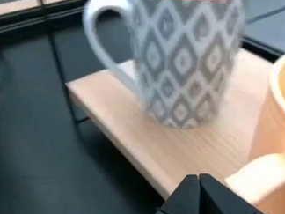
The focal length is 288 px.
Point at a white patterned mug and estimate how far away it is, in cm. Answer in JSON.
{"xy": [187, 48], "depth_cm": 17.1}
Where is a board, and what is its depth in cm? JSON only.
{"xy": [177, 144], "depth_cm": 21.4}
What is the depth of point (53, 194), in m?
0.236
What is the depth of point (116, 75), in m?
0.215
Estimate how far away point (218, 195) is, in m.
0.085
